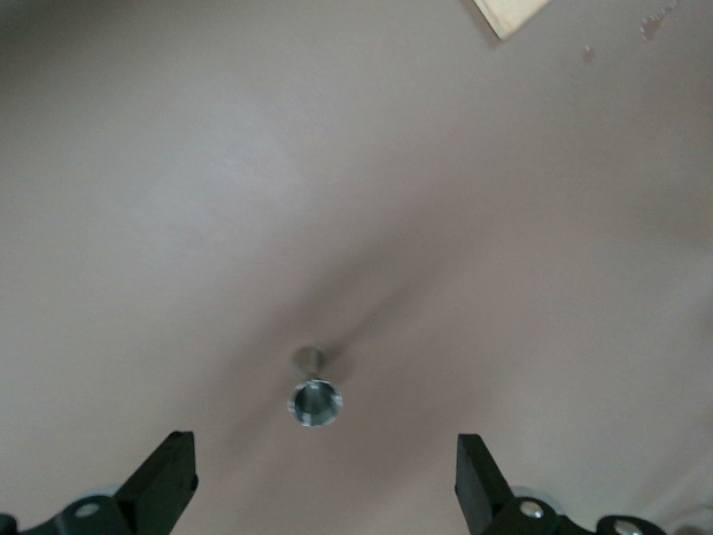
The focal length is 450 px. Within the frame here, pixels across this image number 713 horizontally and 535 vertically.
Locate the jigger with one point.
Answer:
(316, 400)

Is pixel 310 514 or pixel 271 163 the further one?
pixel 310 514

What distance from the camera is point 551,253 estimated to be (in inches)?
22.70

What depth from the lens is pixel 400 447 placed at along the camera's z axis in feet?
1.89

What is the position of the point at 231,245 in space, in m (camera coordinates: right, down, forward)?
(-0.139, -0.025, 0.493)

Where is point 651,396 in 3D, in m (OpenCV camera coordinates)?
(0.435, 0.191, 0.648)

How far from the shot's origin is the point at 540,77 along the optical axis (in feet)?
1.76

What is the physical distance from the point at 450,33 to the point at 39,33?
421mm

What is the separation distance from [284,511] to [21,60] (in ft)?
1.88

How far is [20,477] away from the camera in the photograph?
48.4cm

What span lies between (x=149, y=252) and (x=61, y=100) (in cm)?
16.9

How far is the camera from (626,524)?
0.10 meters

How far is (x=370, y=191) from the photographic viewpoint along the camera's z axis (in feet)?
1.69

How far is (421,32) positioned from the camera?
499 millimetres

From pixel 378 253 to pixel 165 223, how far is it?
0.24 m

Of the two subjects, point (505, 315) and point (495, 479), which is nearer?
point (495, 479)

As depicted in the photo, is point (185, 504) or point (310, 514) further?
point (310, 514)

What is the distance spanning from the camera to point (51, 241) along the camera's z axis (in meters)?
0.46
